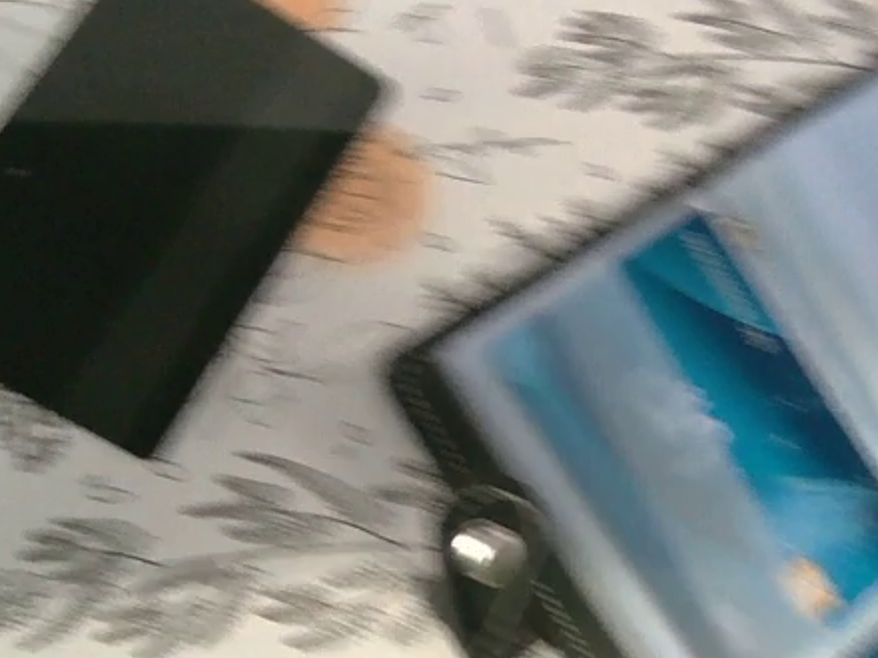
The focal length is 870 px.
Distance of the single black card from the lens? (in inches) 6.1 inches
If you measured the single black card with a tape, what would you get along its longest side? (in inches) 3.3 inches
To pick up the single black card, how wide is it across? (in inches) 2.0 inches
